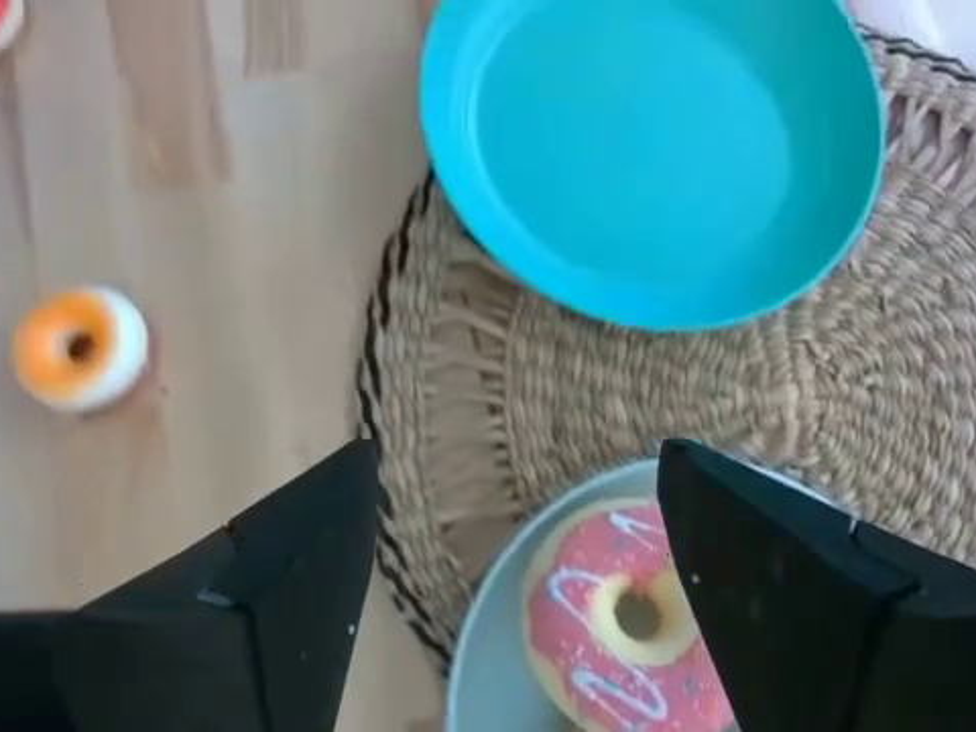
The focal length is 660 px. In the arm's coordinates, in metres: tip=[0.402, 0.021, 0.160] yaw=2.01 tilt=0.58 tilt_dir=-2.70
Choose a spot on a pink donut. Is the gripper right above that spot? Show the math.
Pink donut: at (625, 672)
Where the gripper would land: (495, 498)
Error right in the picture ≈ 0.040 m
Error up in the picture ≈ -0.055 m
Picture right, in the arm's axes = (cos(yaw), sin(yaw)) = (cos(2.01), sin(2.01)) = (-0.425, 0.905)
Picture up, in the arm's axes = (-sin(yaw), cos(yaw)) = (-0.905, -0.425)
Move = error right × picture right + error up × picture up = 0.040 × (-0.425, 0.905) + (-0.055) × (-0.905, -0.425) = (0.033, 0.060) m
Target = tip + move = (0.402, 0.021) + (0.033, 0.060) = (0.435, 0.081) m
Length of the move = √(0.033² + 0.060²) = 0.068 m
Lined up (within 0.02 m)? 0.068 ≥ 0.02, so no
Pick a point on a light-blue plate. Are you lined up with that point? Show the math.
Light-blue plate: at (657, 129)
Where the gripper would land: (495, 498)
Error right in the picture ≈ 0.074 m
Error up in the picture ≈ 0.164 m
Picture right, in the arm's axes = (cos(yaw), sin(yaw)) = (cos(2.01), sin(2.01)) = (-0.425, 0.905)
Picture up, in the arm's axes = (-sin(yaw), cos(yaw)) = (-0.905, -0.425)
Move = error right × picture right + error up × picture up = 0.074 × (-0.425, 0.905) + 0.164 × (-0.905, -0.425) = (-0.180, -0.003) m
Target = tip + move = (0.402, 0.021) + (-0.180, -0.003) = (0.222, 0.018) m
Length of the move = √((-0.180)² + (-0.003)²) = 0.180 m
Lined up (within 0.02 m)? 0.180 ≥ 0.02, so no
